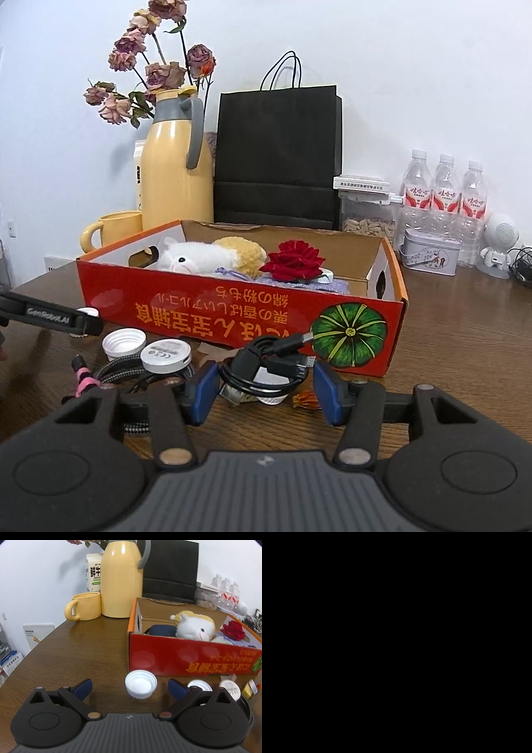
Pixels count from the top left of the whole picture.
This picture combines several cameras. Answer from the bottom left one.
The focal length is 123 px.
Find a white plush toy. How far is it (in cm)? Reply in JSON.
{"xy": [193, 628], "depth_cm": 18.0}
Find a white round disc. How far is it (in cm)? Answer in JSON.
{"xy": [230, 688], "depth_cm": 12.7}
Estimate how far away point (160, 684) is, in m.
0.170
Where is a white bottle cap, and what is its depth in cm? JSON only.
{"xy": [140, 684], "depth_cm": 15.2}
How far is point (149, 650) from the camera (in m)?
0.152
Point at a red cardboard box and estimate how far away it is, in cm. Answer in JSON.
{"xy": [180, 658], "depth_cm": 15.6}
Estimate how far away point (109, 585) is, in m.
0.324
